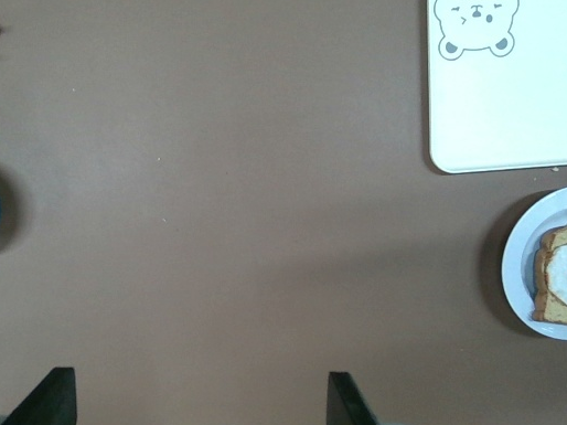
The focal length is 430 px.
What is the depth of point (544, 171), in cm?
60.7
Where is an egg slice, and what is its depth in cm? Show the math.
Pixel: (563, 267)
Opposite edges: (562, 246), (562, 300)
Size in the image = 300 - 246 = 54 px
Real size ≈ 7.5 cm
Depth = focal length * real size / size in the image = 430 * 7.5 / 54 = 59.7 cm
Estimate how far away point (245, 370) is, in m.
0.636
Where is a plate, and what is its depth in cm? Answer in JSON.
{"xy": [555, 211], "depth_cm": 58.5}
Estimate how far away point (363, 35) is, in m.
0.582
